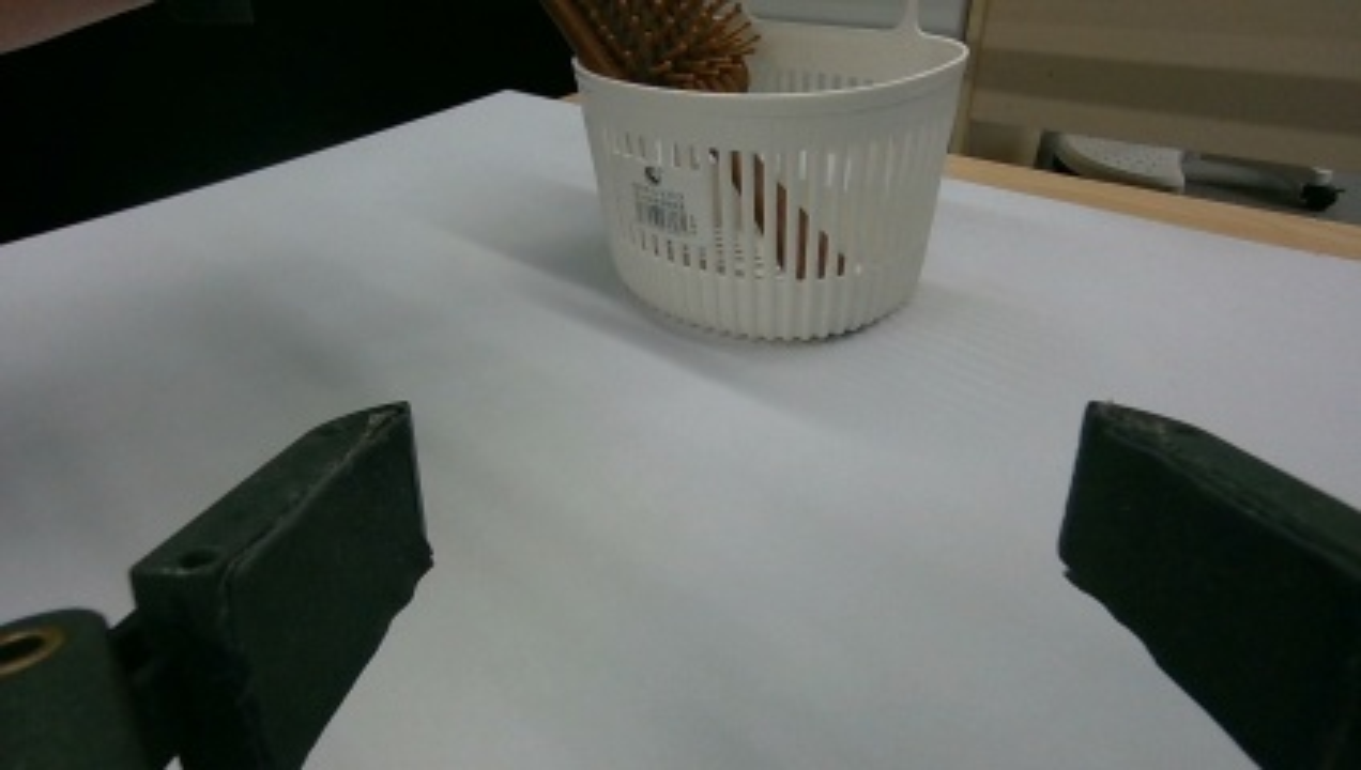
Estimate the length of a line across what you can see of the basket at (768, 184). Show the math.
Actual span ≈ 13.9 cm
Opposite edges: (605, 214), (946, 148)
Apparent span = √((946 - 605)² + (214 - 148)²) = 347 px
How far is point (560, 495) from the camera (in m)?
0.229
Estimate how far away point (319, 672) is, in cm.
6.6
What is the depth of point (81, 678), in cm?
4.9
